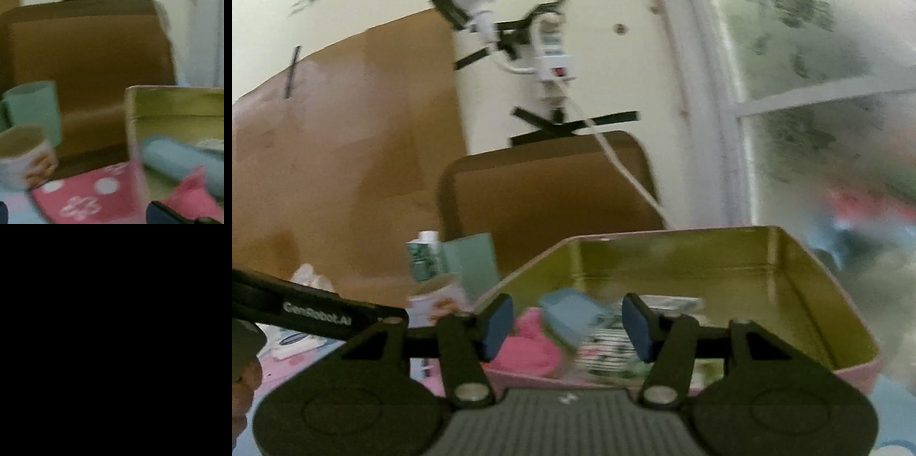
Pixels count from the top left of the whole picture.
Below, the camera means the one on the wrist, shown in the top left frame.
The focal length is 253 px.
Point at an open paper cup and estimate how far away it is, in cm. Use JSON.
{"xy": [23, 160], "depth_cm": 29.4}
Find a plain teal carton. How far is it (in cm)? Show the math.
Position in the image: (33, 109)
Edge pixels: (10, 119), (59, 112)
Size in pixels = sqrt((59 - 10)^2 + (119 - 112)^2) = 49 px
Actual size ≈ 7.8 cm
Depth = focal length * actual size / size in pixels = 253 * 7.8 / 49 = 40.3 cm
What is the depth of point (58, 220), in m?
0.26
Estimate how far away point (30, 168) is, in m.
0.30
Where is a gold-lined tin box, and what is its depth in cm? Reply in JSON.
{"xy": [193, 103], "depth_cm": 41.5}
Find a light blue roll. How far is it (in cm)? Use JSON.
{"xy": [186, 164], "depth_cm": 28.2}
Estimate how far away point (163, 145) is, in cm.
32.0
